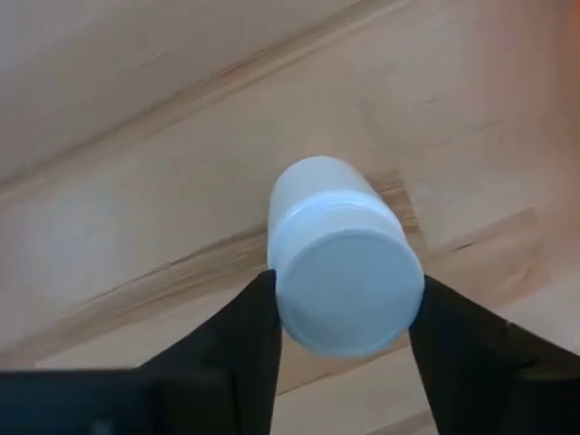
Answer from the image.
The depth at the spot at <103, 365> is 7 in.
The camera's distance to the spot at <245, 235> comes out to 6 in.
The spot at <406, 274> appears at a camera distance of 4 in.
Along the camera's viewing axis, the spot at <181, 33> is 5 in out.
